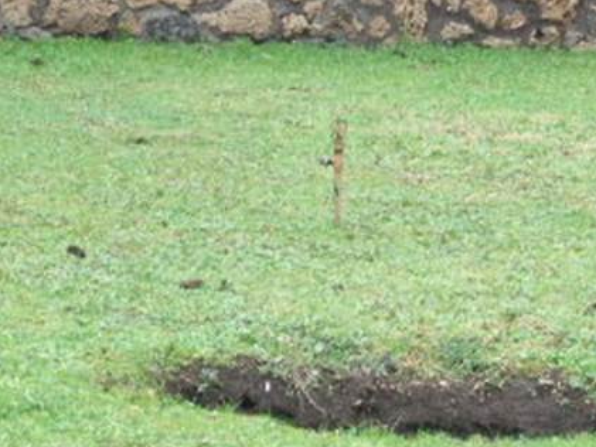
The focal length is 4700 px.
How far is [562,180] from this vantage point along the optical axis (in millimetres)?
19042

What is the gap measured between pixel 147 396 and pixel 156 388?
0.75ft

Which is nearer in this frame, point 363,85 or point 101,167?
point 101,167

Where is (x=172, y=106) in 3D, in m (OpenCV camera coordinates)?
(-0.58, -0.54, 21.78)

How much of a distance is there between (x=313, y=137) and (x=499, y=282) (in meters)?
5.09

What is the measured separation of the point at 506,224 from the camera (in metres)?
17.4

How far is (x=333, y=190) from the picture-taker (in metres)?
18.0

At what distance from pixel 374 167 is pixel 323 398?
6.33m

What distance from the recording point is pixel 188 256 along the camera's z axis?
15.9 meters

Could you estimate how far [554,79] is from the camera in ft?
78.6

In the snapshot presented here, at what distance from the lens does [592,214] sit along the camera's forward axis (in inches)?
700

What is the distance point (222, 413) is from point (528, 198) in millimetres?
5893

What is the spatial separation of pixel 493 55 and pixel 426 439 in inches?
505

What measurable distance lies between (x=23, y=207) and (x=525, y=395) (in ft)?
15.1

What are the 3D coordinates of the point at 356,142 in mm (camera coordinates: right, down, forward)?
(252, -353, 20413)

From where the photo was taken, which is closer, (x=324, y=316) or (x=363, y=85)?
(x=324, y=316)

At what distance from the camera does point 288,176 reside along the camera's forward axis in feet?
61.5

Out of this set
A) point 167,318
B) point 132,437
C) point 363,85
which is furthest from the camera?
point 363,85

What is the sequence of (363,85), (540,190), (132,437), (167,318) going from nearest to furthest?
(132,437) < (167,318) < (540,190) < (363,85)

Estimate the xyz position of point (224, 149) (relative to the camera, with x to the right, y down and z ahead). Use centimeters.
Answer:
(-31, -31, 1981)

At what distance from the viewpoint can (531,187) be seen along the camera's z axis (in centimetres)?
1875

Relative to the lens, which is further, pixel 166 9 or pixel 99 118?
pixel 166 9

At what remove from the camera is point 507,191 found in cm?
1855
